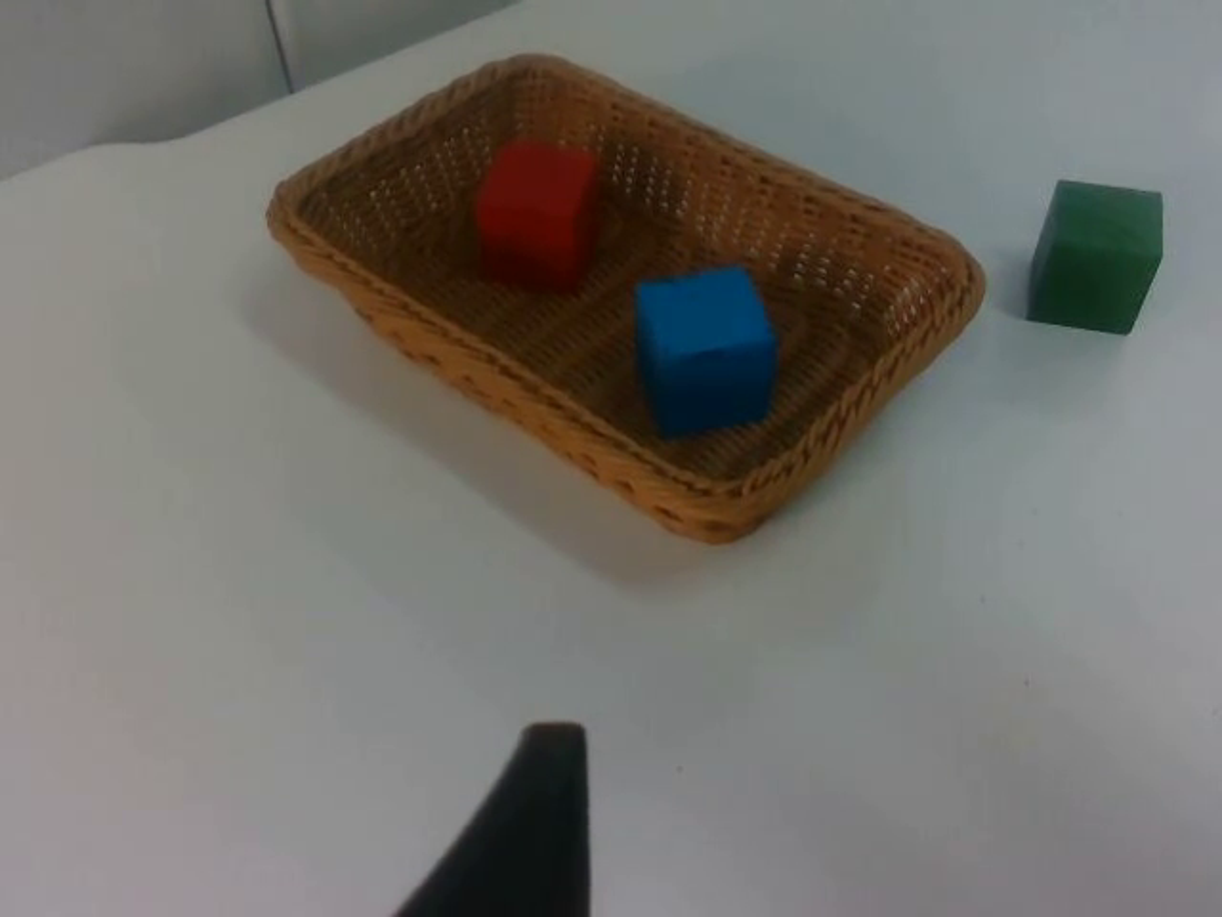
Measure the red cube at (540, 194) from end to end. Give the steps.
Real span ≈ 6.8 cm
Edge pixels: (523, 283), (551, 145)
Span in pixels = √((551 - 523)² + (283 - 145)²) = 141 px
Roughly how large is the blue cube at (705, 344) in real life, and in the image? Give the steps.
Real span ≈ 6.7 cm
Edge pixels: (693, 276), (720, 426)
Span in pixels = √((720 - 693)² + (426 - 276)²) = 152 px
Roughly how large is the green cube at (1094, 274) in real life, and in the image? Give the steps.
Real span ≈ 6.7 cm
Edge pixels: (1087, 327), (1108, 187)
Span in pixels = √((1108 - 1087)² + (327 - 187)²) = 142 px
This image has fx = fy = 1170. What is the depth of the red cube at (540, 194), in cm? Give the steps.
Distance from the camera = focal length × real span / span in pixels = 1170 × 6.8 / 141 = 56.4 cm
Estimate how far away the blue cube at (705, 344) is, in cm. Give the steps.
Distance from the camera = focal length × real span / span in pixels = 1170 × 6.7 / 152 = 51.6 cm
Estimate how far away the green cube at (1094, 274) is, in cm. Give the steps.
Distance from the camera = focal length × real span / span in pixels = 1170 × 6.7 / 142 = 55.2 cm
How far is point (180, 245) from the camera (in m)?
0.634
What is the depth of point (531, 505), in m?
0.512
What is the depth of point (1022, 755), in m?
0.431
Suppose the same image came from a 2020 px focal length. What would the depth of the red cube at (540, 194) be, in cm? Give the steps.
Distance from the camera = focal length × real span / span in pixels = 2020 × 6.8 / 141 = 97.4 cm
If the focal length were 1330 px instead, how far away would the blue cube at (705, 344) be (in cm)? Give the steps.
Distance from the camera = focal length × real span / span in pixels = 1330 × 6.7 / 152 = 58.6 cm
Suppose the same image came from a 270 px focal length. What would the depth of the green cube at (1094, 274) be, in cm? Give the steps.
Distance from the camera = focal length × real span / span in pixels = 270 × 6.7 / 142 = 12.7 cm
